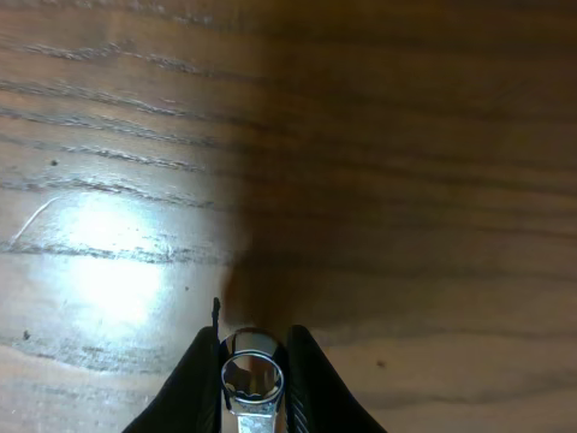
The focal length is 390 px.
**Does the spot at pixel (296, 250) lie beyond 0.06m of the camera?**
Yes.

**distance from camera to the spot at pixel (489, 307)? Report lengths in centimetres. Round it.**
11cm.

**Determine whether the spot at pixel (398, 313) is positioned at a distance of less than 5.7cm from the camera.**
No.

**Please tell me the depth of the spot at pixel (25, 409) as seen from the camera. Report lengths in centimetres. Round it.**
11cm.

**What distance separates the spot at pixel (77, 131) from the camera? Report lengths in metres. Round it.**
0.08m.

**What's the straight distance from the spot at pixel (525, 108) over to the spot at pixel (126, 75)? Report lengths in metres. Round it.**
0.08m.

